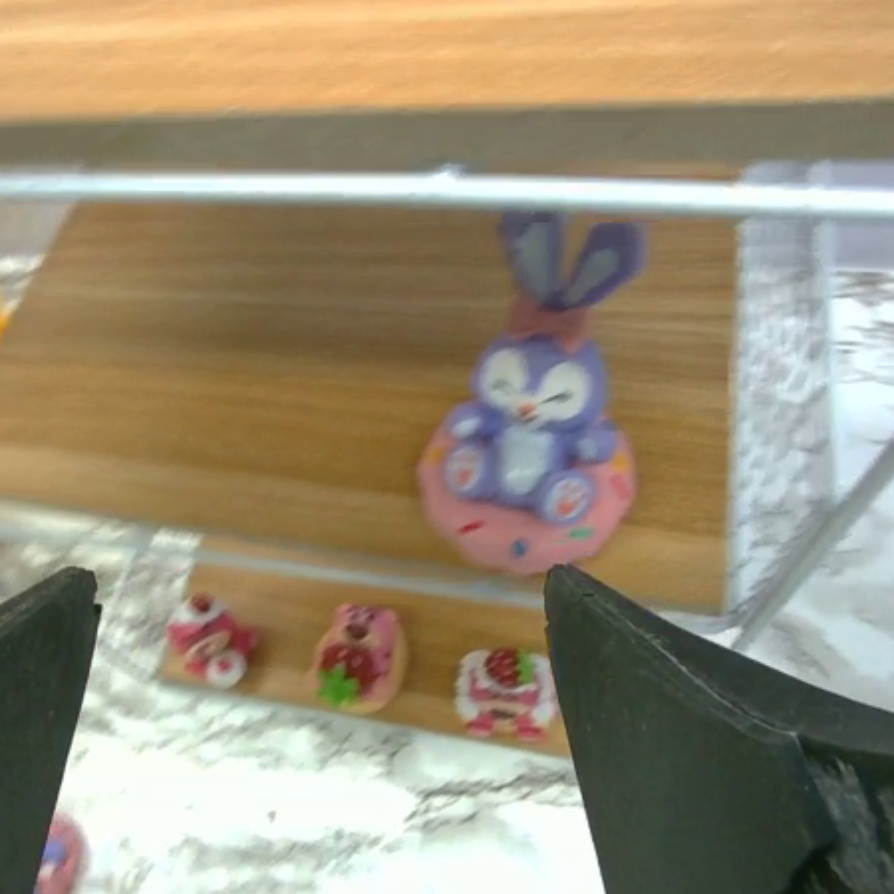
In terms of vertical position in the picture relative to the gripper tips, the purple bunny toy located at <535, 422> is further up.
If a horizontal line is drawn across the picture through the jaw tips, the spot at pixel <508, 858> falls below it.
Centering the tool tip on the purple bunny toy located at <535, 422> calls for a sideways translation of 5.8 cm right.
